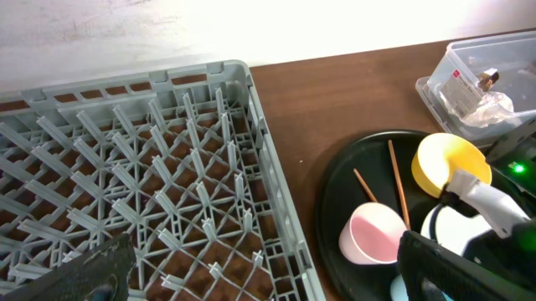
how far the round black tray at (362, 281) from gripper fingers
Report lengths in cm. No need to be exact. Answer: 36 cm
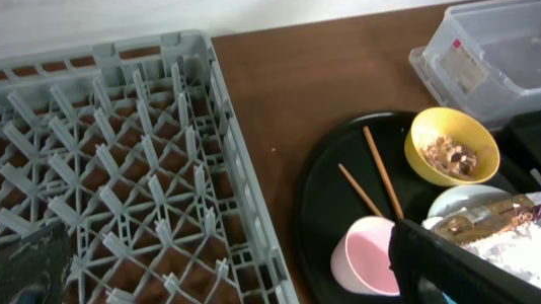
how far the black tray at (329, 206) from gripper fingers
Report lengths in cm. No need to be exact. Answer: 39 cm
